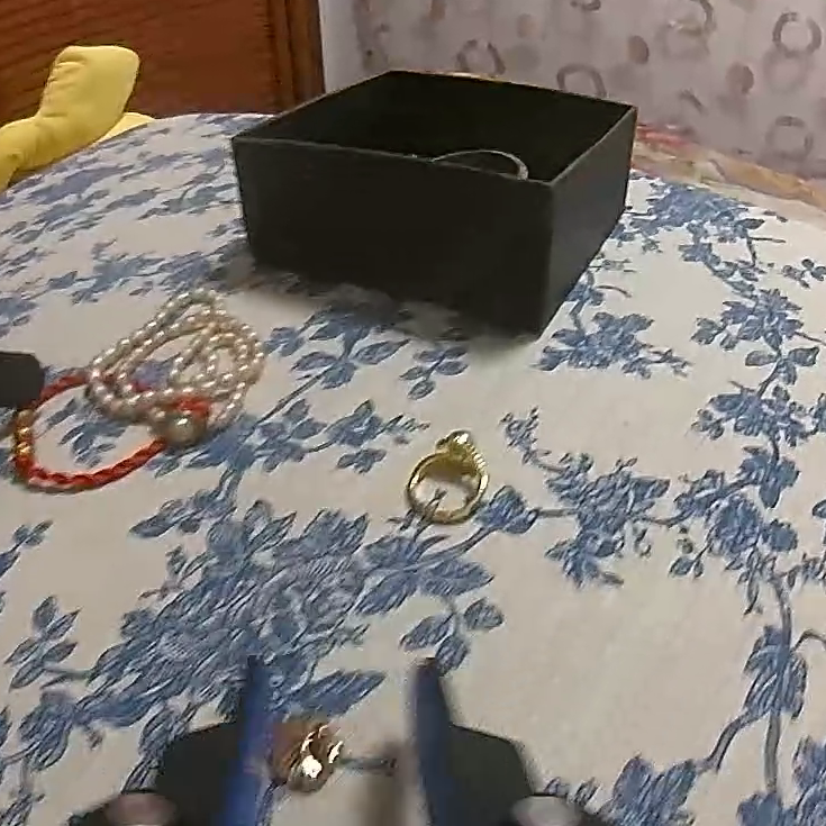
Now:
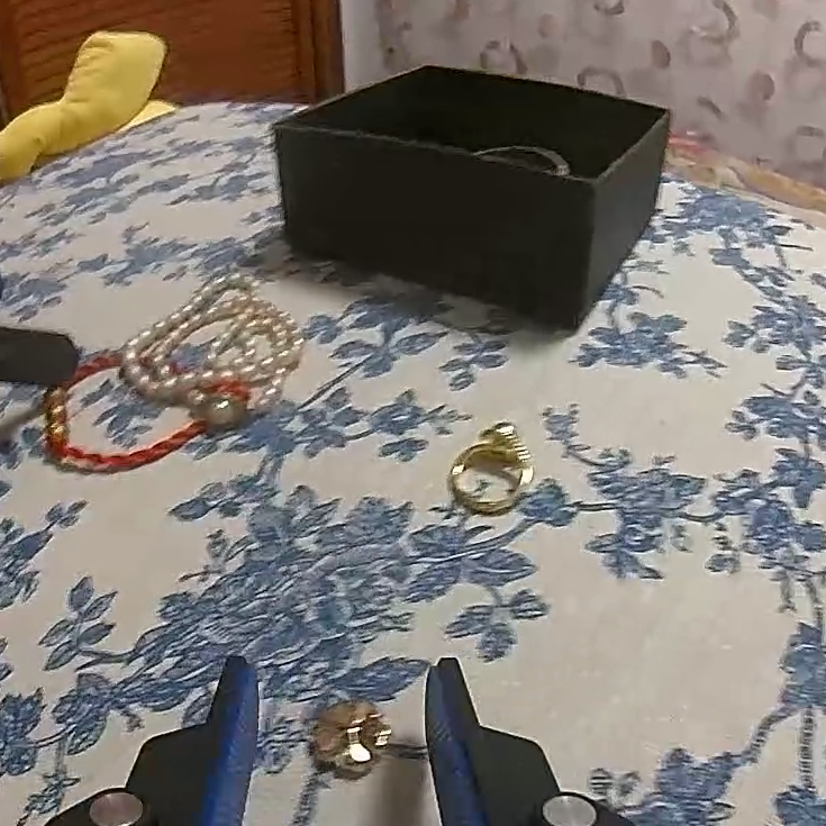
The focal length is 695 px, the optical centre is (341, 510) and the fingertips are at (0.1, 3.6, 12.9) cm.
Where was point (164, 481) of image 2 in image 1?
[126, 499]
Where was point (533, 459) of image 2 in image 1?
[490, 466]
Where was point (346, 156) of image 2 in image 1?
[314, 166]
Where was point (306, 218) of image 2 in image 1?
[270, 230]
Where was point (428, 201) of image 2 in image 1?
[386, 210]
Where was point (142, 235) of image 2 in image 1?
[110, 251]
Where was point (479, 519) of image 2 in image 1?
[435, 529]
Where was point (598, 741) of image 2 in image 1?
[557, 750]
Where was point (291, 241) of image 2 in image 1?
[255, 253]
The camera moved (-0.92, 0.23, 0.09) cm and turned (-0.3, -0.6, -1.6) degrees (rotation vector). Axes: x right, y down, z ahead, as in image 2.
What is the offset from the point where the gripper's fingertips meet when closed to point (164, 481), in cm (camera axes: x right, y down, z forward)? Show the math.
Match in image 1: (126, 499)
Lens distortion: too large to triangulate
Depth by eye ≈ 19.0 cm
Right of the camera = (x - centre x) * depth / focal length = (164 - 341) * 19.0 / 695 = -4.8 cm
Down from the camera = (y - centre y) * depth / focal length = (481 - 510) * 19.0 / 695 = -0.8 cm
Offset = (right, down, depth) - fingertips = (-4.8, -0.8, 19.0) - (0.1, 3.6, 12.9) = (-4.9, -4.4, 6.1) cm
Between the fingers? no
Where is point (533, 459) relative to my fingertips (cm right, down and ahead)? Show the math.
Match in image 1: (490, 466)
Lens distortion: too large to triangulate
Depth by eye ≈ 18.5 cm
Right of the camera ≈ 5.3 cm
Down from the camera ≈ -1.4 cm
Offset = (right, down, depth) - fingertips = (5.3, -1.4, 18.5) - (0.1, 3.6, 12.9) = (5.2, -5.0, 5.6) cm
Between the fingers? no
